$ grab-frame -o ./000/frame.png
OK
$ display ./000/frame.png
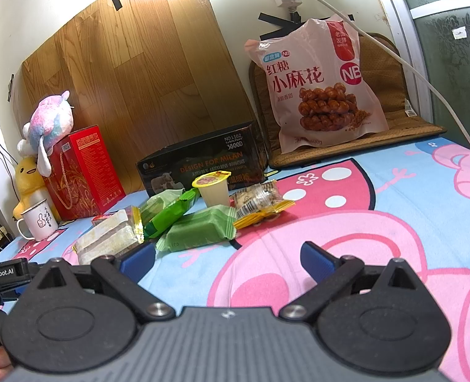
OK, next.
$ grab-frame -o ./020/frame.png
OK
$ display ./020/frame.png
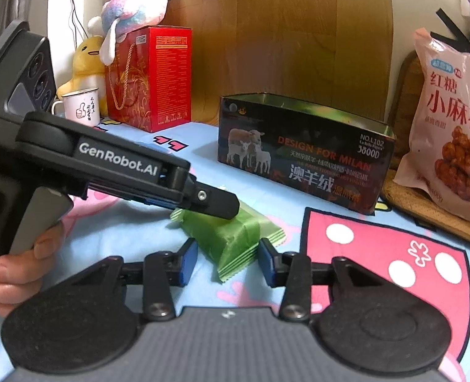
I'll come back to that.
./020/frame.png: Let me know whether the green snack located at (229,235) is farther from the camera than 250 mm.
no
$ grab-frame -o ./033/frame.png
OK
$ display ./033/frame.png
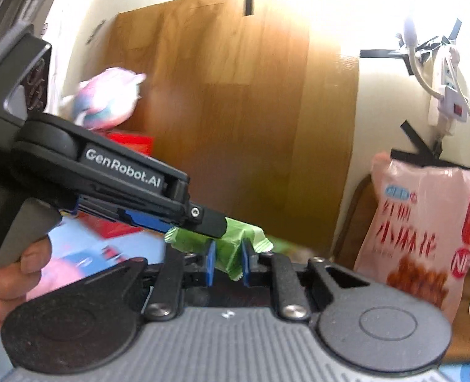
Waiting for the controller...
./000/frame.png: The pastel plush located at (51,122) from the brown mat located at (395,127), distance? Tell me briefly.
Around 727 mm, point to point.
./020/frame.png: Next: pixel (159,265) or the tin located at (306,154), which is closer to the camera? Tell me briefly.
pixel (159,265)
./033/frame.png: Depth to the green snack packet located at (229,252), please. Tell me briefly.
Approximately 133 mm.
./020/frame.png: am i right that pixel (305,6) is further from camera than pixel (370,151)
yes
